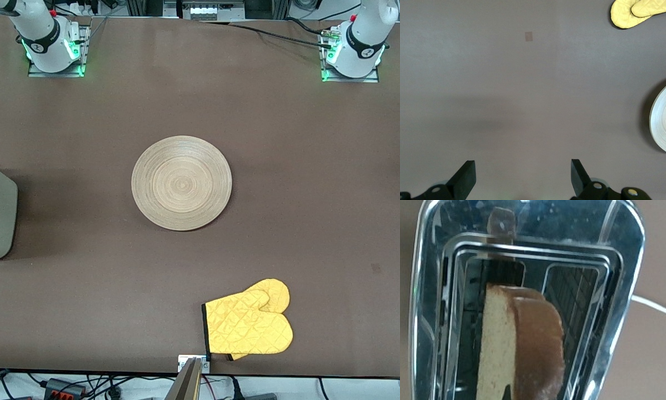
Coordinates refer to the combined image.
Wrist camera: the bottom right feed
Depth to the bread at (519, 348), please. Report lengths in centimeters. Depth: 12.2 cm.
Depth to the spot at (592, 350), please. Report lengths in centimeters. Roughly 28.8 cm.
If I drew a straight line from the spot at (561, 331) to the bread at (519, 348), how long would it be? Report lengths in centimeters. I'd say 1.6 cm.
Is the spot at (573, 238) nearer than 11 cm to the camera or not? No
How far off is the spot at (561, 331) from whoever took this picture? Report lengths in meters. About 0.127 m.
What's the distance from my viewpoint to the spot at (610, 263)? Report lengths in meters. 0.244 m from the camera.
